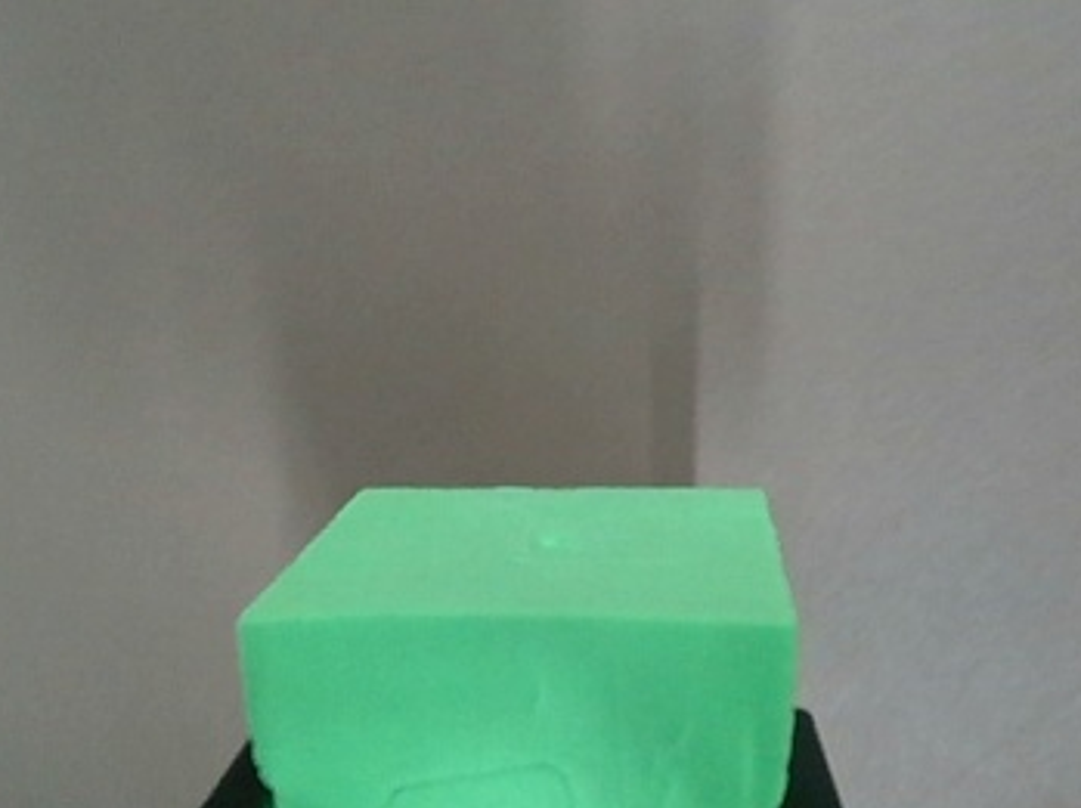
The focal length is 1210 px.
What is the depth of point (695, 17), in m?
0.208
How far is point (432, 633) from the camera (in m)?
0.126
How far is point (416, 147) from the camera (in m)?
0.213
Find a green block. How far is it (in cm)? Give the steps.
Location: (518, 691)
Edges: (274, 787), (782, 787)
Apparent size = 782 - 274 = 508 px
Actual size ≈ 5.4 cm
Distance from the camera = focal length × actual size / apparent size = 1210 × 5.4 / 508 = 12.9 cm
